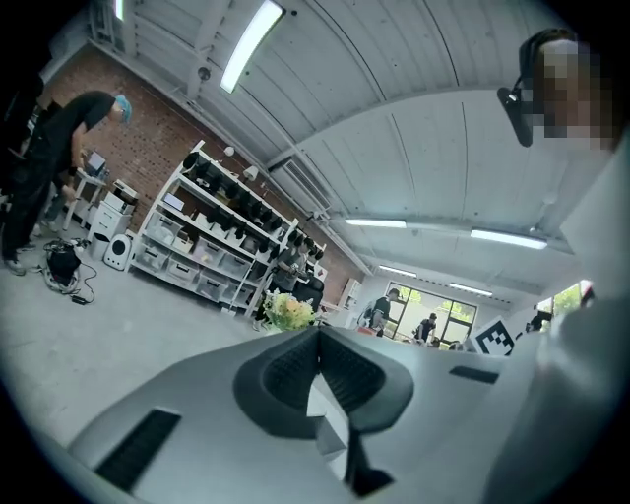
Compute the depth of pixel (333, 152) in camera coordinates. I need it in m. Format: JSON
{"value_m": 1.981}
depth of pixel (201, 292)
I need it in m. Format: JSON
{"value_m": 1.741}
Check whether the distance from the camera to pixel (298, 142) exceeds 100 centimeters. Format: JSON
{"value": true}
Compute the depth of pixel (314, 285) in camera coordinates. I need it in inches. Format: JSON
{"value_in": 78.4}
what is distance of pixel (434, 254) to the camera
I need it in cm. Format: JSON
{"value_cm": 300.8}
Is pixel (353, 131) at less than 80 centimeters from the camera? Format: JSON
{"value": false}
